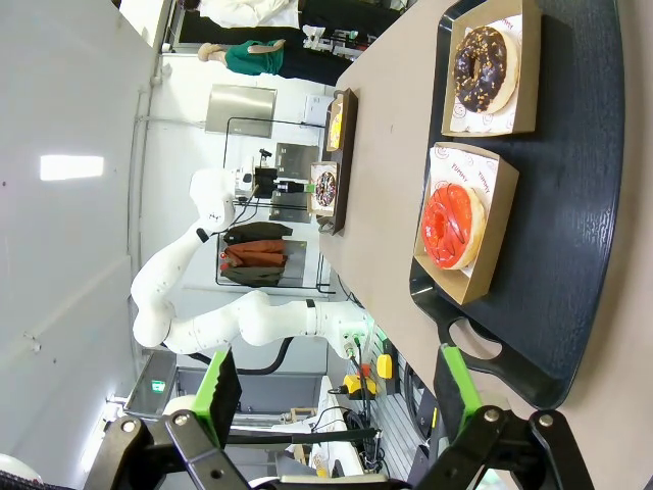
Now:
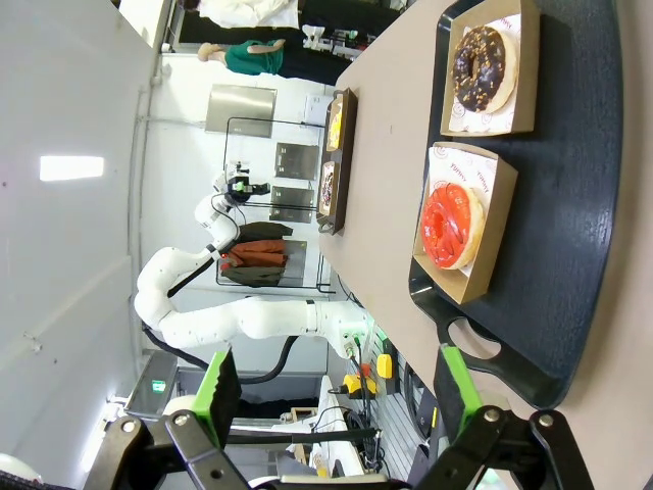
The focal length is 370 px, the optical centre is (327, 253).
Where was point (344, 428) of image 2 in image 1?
[344, 428]
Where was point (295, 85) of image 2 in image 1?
[295, 85]
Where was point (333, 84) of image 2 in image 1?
[333, 84]
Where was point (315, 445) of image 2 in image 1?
[315, 445]
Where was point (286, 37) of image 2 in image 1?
[286, 37]
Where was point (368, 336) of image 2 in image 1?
[368, 336]
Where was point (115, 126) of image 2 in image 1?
[115, 125]
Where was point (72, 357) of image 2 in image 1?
[72, 357]
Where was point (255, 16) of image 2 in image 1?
[255, 16]
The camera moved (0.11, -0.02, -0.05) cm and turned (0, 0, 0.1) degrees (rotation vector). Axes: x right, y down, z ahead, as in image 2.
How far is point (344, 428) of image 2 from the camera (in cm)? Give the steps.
In image 1: (344, 428)
Lens distortion: too large to triangulate
Depth by eye ≈ 110.3 cm
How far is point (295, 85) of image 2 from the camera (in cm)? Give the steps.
In image 1: (295, 85)
Lens distortion: too large to triangulate
Depth by eye ≈ 404.1 cm
